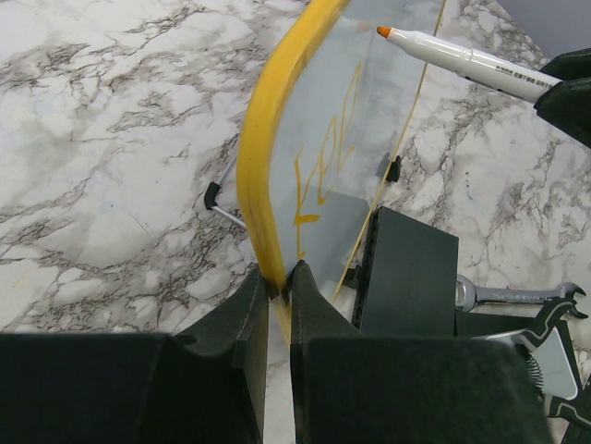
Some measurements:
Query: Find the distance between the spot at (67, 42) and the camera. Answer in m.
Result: approx. 0.346 metres
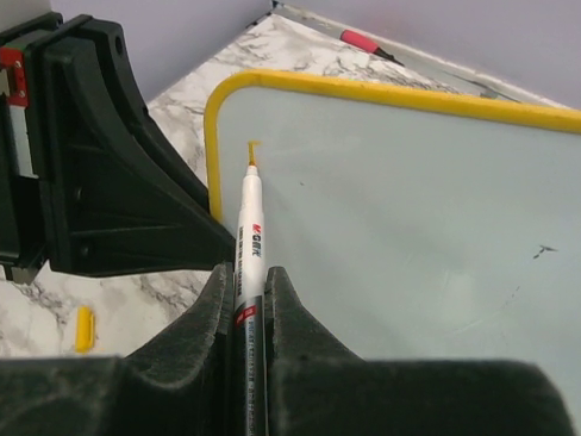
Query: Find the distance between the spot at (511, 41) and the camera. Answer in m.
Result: approx. 0.512 metres
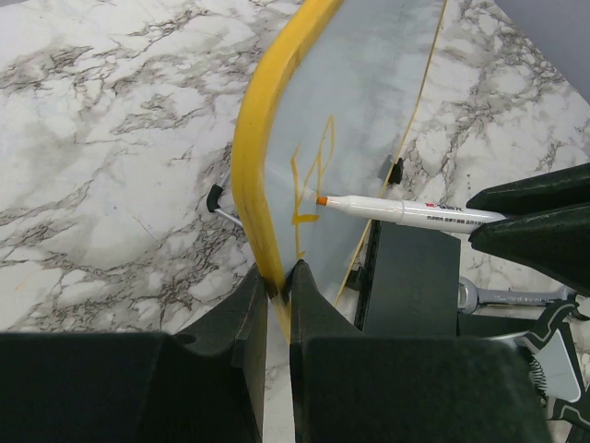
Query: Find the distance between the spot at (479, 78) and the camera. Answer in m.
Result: approx. 0.560 metres
